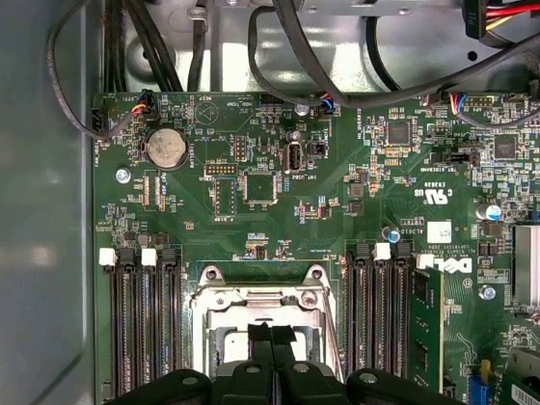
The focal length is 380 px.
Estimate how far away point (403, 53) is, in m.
0.215
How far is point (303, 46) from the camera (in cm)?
14.2
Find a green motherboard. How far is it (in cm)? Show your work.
Position in the image: (258, 191)
Edges: (94, 246), (514, 256)
Size in pixels = √((514 − 94)² + (256 − 246)²) = 420 px
True size ≈ 22.5 cm
Depth = focal length × true size / size in pixels = 380 × 22.5 / 420 = 20.4 cm
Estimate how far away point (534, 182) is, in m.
0.203
